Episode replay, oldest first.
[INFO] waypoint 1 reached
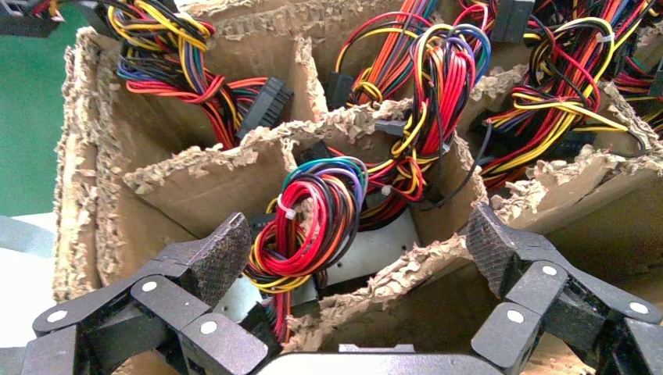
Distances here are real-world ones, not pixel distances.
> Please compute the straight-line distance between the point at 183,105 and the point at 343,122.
approx. 0.134 m
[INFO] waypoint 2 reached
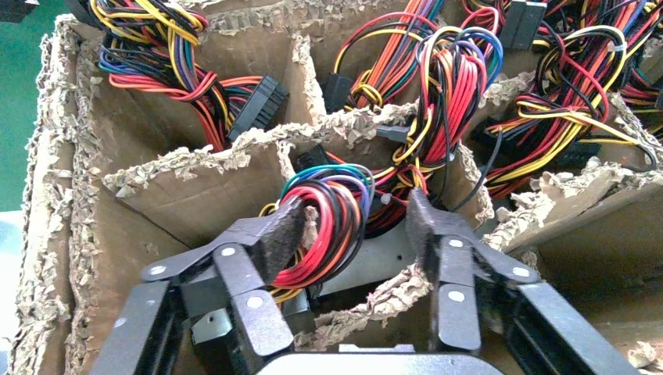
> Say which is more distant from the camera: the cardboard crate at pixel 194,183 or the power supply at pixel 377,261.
the power supply
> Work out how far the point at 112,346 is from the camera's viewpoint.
approx. 0.072 m
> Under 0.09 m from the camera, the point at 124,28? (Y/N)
N
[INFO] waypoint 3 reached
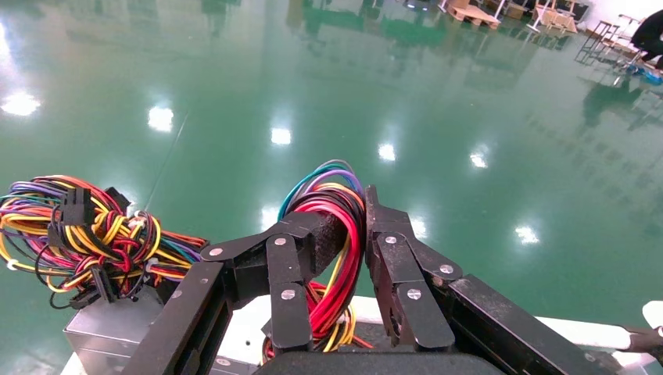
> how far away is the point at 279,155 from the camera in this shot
approx. 1.775 m
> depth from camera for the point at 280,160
approx. 1.743 m
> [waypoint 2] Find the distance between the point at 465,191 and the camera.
approx. 0.175 m
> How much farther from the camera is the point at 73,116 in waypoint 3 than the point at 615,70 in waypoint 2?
1.465 m
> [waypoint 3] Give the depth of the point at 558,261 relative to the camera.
approx. 1.671 m
